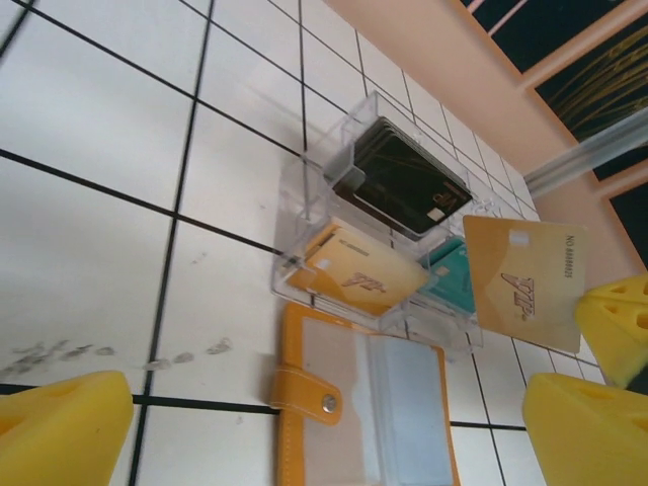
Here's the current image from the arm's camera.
What's the spacing between the jaw tips and the teal card at (451, 289), in millimetres? 249 mm
